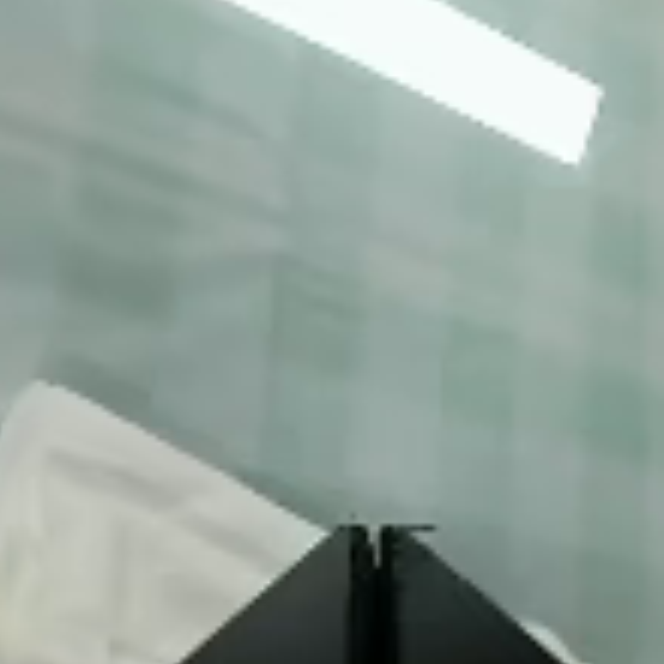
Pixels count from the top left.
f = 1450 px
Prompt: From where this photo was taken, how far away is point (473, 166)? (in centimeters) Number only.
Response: 56.2

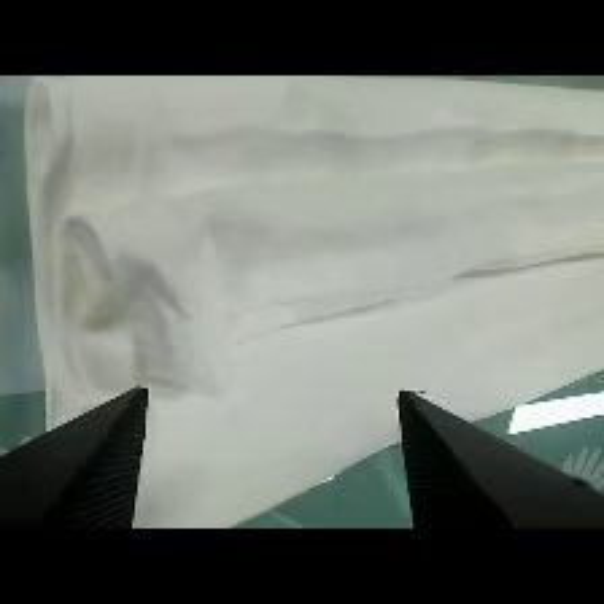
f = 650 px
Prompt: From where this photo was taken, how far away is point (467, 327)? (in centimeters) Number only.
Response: 30.7

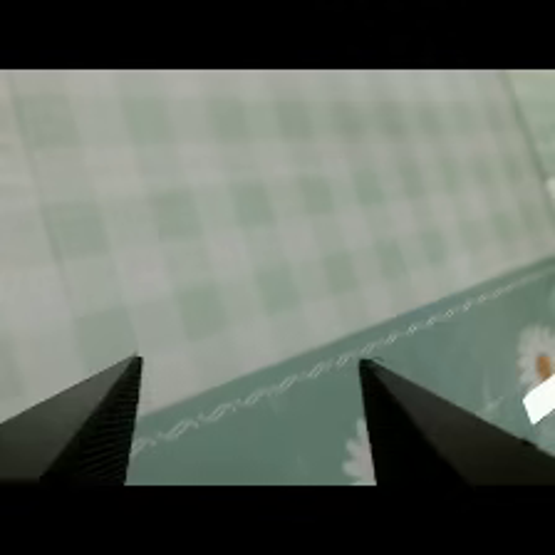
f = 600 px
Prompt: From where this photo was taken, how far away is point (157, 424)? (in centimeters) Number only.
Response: 38.5

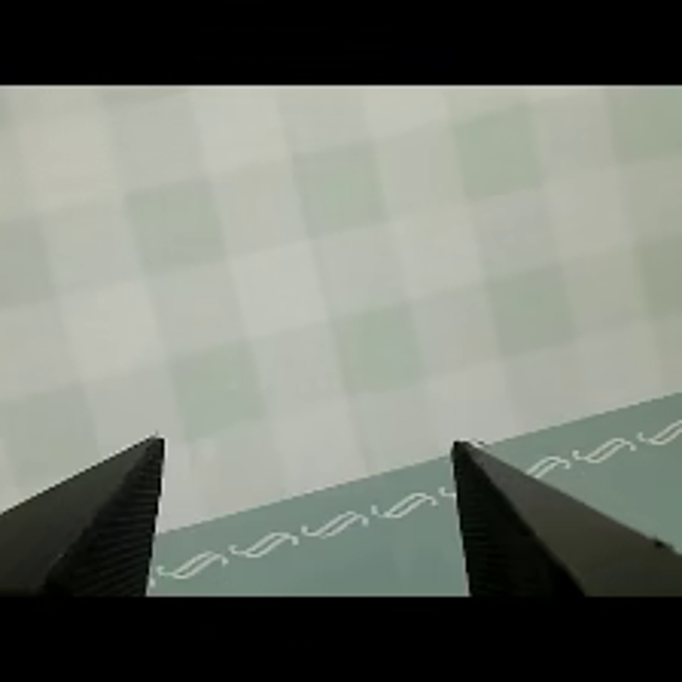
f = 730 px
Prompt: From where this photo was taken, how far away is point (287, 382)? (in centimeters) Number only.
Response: 34.1

